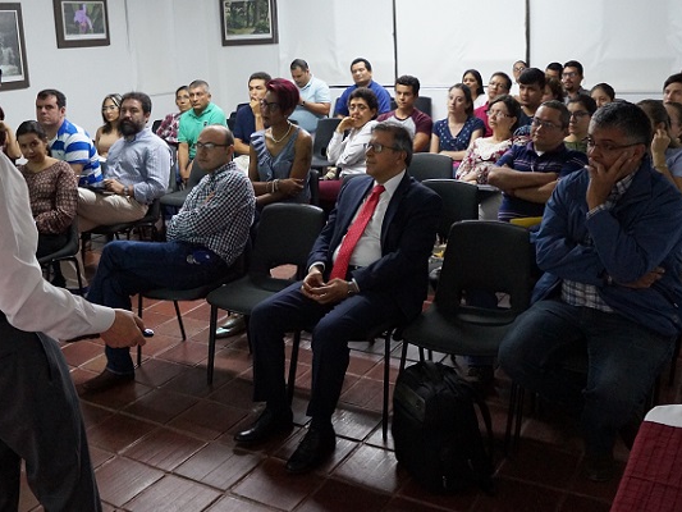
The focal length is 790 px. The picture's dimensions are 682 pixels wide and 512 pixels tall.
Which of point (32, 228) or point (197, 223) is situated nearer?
point (32, 228)

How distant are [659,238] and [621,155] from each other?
1.00 ft

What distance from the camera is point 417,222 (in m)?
3.07

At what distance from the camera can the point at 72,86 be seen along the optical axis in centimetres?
786

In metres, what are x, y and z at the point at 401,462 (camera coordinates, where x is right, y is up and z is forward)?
(0.21, -0.74, 2.83)

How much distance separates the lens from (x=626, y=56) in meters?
7.71

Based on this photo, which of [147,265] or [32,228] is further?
[147,265]

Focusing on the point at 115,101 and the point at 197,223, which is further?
the point at 115,101

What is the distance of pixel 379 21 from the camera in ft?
28.7

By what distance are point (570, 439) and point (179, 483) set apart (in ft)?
4.76

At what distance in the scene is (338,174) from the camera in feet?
18.1

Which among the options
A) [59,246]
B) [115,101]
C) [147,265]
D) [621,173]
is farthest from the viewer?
[115,101]

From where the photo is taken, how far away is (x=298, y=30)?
9.24m

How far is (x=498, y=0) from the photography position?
807cm

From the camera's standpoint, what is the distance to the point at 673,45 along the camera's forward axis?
7.55 meters

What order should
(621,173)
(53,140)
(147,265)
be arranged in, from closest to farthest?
(621,173) < (147,265) < (53,140)

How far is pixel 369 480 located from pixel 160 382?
1.28m

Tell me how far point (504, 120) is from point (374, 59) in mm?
4503

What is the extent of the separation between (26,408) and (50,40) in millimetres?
6703

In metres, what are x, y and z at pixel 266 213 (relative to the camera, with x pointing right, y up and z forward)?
(-0.34, 0.20, 3.61)

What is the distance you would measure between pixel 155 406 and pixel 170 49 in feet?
21.6

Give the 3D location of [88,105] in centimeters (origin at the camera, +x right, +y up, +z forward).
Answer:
(-263, 157, 809)

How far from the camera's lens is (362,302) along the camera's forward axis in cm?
302
